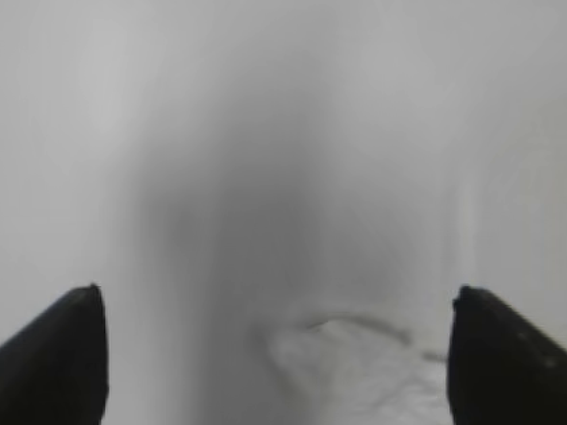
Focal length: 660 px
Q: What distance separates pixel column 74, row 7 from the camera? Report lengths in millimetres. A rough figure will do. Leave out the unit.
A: 259
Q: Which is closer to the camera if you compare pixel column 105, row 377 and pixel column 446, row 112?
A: pixel column 105, row 377
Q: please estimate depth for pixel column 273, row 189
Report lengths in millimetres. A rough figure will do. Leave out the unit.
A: 284
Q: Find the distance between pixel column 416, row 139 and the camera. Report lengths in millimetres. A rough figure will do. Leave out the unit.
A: 289
